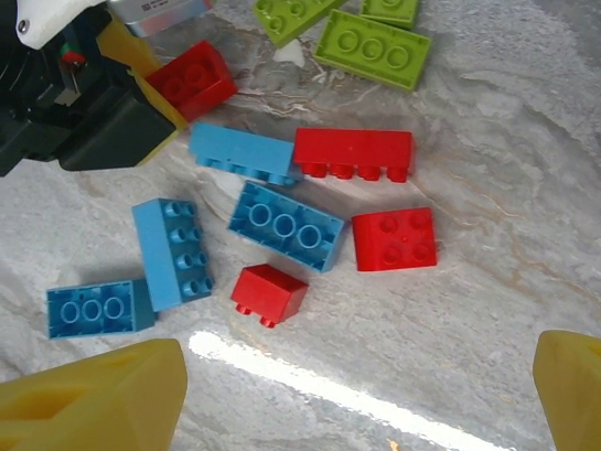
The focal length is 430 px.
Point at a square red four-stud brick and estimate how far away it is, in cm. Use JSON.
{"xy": [394, 238], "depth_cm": 23.4}
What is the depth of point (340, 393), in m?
0.252
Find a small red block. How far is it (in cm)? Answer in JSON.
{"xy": [268, 293], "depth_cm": 23.3}
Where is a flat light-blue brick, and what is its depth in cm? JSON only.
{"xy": [243, 151], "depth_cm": 24.3}
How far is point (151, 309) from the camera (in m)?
0.272
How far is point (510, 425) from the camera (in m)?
0.231
